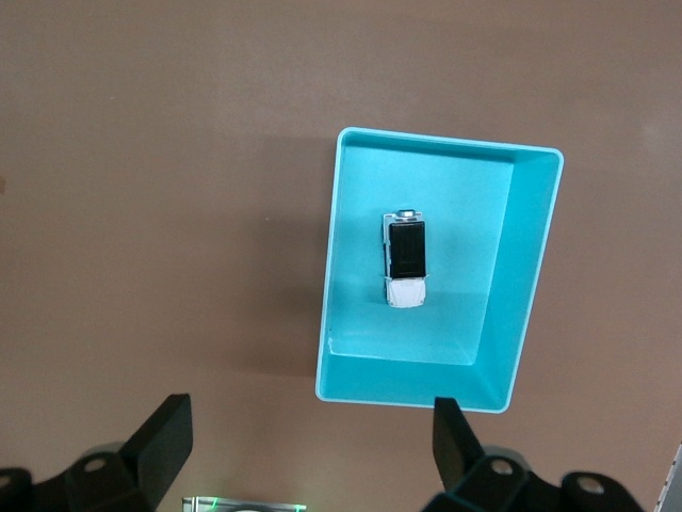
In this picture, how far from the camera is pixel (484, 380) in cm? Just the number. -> 56.2
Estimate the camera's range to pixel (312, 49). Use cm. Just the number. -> 49.7
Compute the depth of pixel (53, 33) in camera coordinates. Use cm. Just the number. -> 48.7
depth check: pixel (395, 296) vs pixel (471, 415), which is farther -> pixel (471, 415)
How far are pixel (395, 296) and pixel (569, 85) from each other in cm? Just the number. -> 34.2
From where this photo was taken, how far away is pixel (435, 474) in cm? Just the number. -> 64.6
